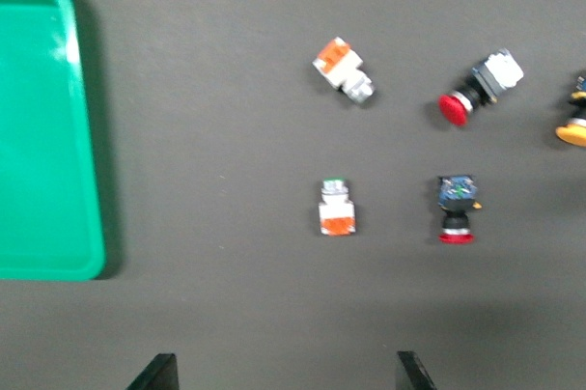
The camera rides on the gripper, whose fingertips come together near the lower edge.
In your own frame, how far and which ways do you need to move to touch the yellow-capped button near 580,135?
right 0.291 metres; up 0.147 metres; forward 0.238 metres

